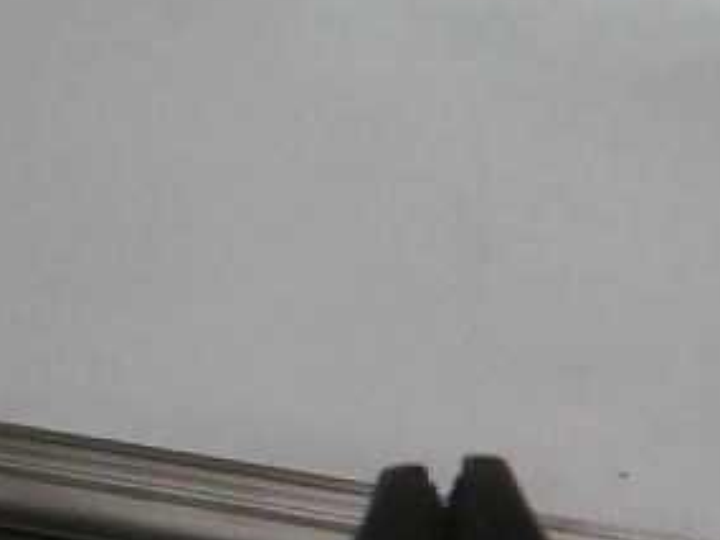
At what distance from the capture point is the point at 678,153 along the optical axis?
0.289m

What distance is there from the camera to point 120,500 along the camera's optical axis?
0.920ft

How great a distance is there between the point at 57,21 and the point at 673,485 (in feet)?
0.605

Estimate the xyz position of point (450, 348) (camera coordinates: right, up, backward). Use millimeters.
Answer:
(21, -18, -284)

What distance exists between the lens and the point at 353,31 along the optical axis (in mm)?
304

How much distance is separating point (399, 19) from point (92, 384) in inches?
4.46

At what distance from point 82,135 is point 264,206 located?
48mm

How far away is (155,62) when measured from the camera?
0.306 meters

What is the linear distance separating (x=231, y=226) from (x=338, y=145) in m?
0.032

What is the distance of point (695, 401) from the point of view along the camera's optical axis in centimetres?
27.6

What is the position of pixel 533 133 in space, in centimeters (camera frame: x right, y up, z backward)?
(4.2, 3.3, -29.4)

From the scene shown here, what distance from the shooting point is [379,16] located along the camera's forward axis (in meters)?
0.304

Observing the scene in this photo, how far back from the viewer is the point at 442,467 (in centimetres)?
27.8

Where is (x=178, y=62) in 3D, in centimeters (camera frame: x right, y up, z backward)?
(-4.4, 5.1, -30.6)

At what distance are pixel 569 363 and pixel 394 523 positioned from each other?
187 millimetres

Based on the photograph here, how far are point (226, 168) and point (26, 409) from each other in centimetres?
7.1

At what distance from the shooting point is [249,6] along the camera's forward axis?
1.010ft

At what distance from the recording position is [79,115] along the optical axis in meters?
0.305
